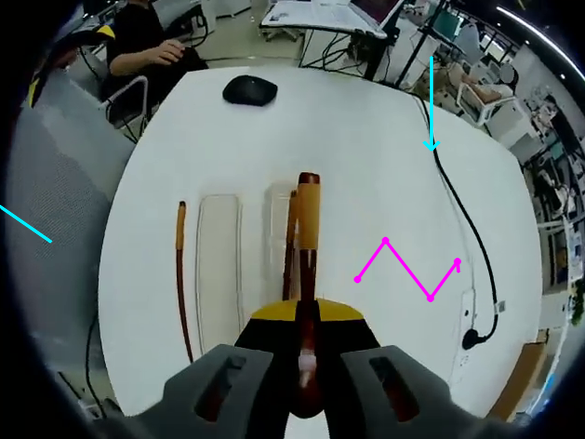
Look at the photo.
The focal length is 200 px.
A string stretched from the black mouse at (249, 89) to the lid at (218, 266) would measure twenty-eight centimetres.
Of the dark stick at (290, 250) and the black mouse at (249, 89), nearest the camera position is the dark stick.
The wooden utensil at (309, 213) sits thirteen centimetres from the camera.
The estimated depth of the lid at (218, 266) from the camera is twenty-one centimetres.
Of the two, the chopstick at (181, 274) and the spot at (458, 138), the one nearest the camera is the chopstick at (181, 274).
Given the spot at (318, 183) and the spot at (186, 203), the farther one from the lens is the spot at (186, 203).
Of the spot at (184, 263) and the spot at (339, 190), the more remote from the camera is the spot at (339, 190).
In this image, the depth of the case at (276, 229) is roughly twenty-two centimetres.
